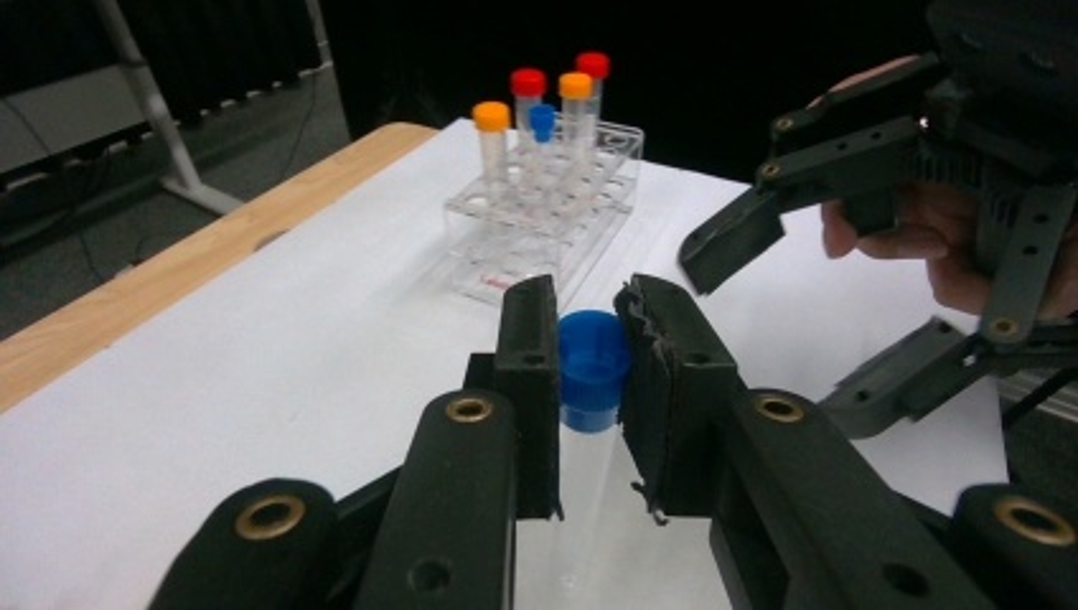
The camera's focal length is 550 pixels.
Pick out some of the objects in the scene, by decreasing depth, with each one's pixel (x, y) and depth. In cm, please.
red capped test tube: [596, 64]; 38.2 cm
red capped test tube: [527, 85]; 35.7 cm
clear plastic tube rack: [555, 212]; 34.6 cm

